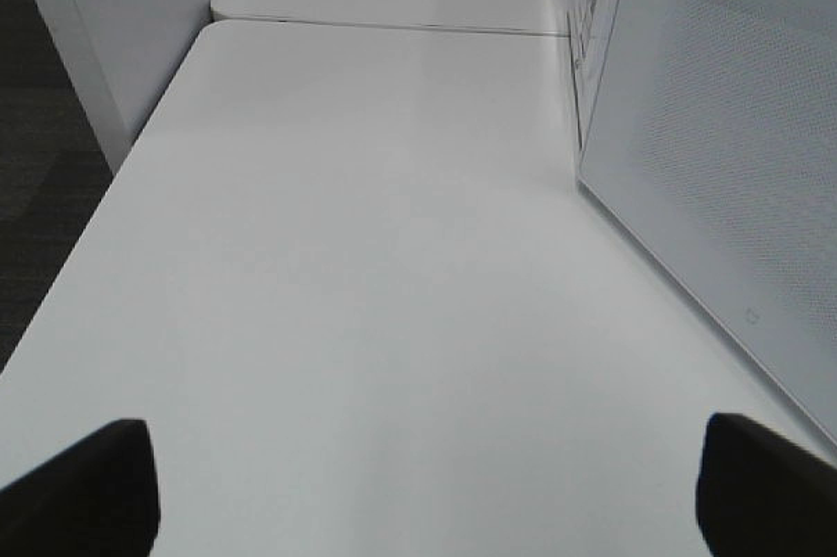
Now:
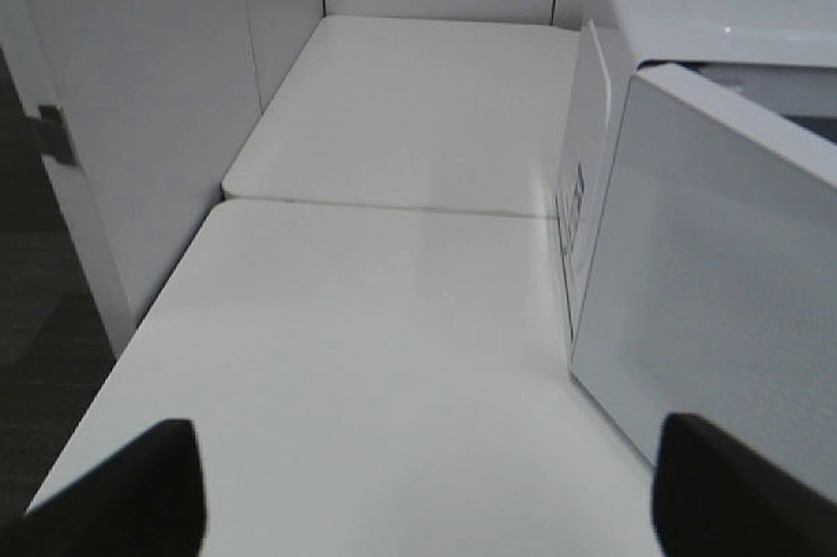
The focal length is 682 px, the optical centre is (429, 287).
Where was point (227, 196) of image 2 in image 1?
[217, 16]
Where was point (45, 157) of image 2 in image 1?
out of view
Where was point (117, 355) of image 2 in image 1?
[114, 177]
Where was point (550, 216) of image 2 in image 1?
[561, 34]
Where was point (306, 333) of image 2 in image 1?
[306, 150]
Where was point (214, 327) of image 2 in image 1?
[210, 145]
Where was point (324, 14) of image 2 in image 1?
out of view
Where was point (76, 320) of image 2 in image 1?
[76, 177]
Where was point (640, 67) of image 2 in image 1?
out of view
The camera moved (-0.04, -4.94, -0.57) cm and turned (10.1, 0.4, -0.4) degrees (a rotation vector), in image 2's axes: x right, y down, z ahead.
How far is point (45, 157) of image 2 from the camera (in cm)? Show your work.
Match in image 1: out of view, so can't triangulate
Estimated depth ≈ 48.8 cm
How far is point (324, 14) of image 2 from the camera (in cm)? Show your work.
Match in image 1: out of view, so can't triangulate
Estimated depth ≈ 114.5 cm
